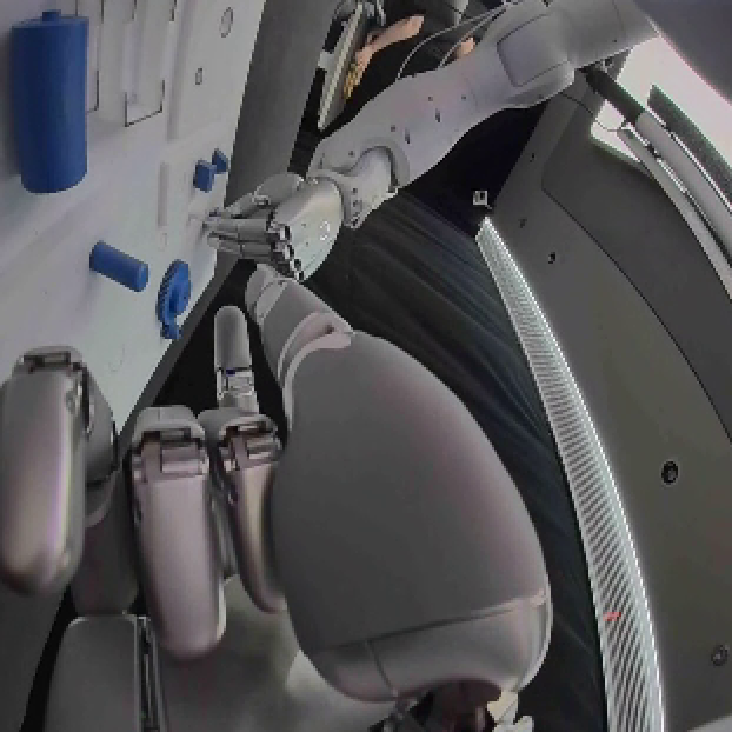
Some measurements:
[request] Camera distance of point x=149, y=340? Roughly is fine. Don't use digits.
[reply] twenty-nine centimetres
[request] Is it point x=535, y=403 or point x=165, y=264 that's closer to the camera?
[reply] point x=165, y=264
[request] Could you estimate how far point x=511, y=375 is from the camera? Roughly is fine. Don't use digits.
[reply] one hundred eighty-one centimetres
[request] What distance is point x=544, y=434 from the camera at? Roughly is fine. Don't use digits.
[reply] one hundred sixty-three centimetres
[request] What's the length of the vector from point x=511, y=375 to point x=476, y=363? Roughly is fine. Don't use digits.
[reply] thirty-four centimetres
